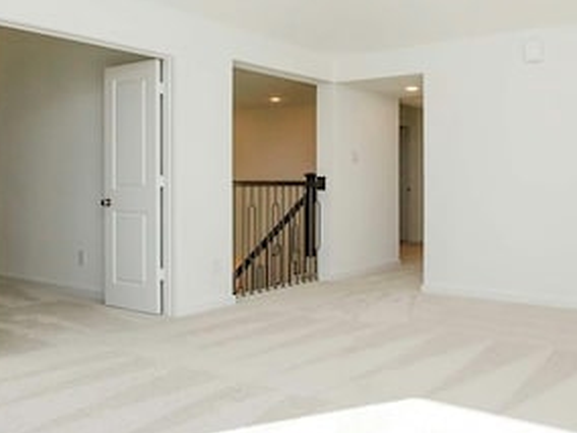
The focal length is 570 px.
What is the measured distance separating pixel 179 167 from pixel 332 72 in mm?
2352

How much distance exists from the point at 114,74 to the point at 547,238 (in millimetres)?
4170

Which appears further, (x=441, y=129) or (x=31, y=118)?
(x=31, y=118)

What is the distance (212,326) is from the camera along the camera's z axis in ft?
15.2

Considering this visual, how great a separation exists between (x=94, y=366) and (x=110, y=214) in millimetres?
2039

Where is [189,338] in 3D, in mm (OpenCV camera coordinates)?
(-664, 848, 4275)

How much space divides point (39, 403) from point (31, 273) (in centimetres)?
394

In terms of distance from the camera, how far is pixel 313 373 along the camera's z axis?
3390 millimetres

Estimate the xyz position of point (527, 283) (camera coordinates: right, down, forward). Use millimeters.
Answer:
(2233, 619, 5128)

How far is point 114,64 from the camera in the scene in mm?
5655

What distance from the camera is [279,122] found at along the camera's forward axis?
418 inches

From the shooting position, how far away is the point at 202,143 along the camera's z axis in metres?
5.16

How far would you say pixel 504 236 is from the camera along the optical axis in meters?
5.26

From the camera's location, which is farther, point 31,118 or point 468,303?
point 31,118

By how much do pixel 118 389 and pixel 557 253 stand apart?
12.3ft

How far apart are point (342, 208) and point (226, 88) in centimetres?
202

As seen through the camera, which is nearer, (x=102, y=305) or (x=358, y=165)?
(x=102, y=305)

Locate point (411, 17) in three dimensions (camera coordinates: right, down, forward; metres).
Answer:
(1.21, -1.95, 5.34)

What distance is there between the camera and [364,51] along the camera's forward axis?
243 inches

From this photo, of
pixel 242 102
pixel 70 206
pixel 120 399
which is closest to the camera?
pixel 120 399

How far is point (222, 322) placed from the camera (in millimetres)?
4747

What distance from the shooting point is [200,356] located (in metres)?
3.81

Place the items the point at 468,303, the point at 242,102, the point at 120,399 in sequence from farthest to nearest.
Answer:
the point at 242,102, the point at 468,303, the point at 120,399
